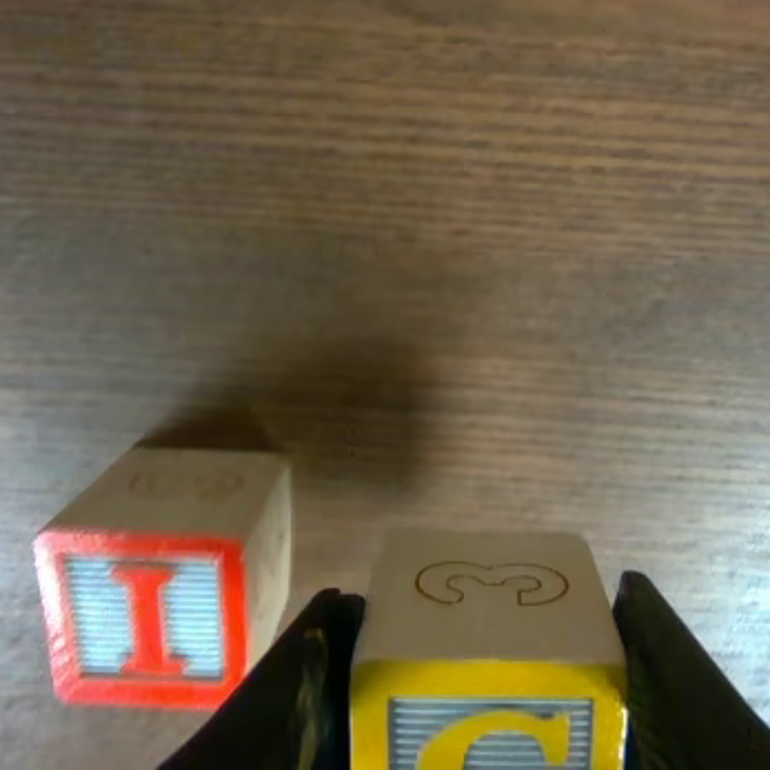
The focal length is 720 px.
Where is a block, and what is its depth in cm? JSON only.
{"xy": [165, 549], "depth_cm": 10.4}
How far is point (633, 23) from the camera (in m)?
0.11
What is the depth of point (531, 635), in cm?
7.9
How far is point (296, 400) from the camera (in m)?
0.13
